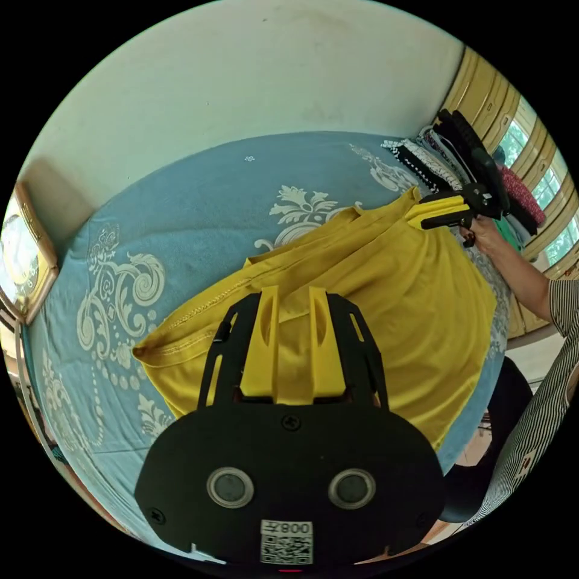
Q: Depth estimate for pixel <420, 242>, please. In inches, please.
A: 12.6 inches
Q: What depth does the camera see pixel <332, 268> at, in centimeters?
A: 26.4 centimeters
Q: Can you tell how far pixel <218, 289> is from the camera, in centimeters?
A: 22.6 centimeters
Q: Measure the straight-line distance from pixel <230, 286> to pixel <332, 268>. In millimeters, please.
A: 159 millimeters
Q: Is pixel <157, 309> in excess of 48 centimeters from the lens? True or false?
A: false
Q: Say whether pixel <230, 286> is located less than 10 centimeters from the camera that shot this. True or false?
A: false
